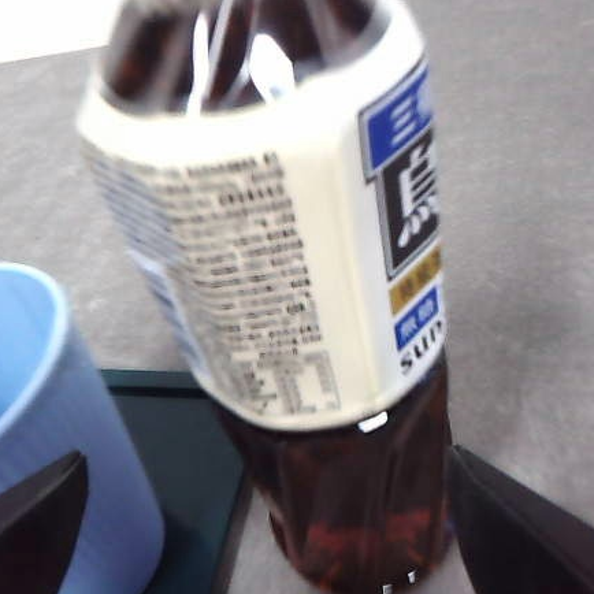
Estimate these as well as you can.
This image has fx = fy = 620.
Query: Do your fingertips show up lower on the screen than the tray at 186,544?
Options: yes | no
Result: no
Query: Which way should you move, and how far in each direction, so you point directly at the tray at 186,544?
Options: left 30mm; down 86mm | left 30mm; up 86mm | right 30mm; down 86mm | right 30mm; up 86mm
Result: left 30mm; down 86mm
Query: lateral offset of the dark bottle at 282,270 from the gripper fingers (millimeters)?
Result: right 2mm
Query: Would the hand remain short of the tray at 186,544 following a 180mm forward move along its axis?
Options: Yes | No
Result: No
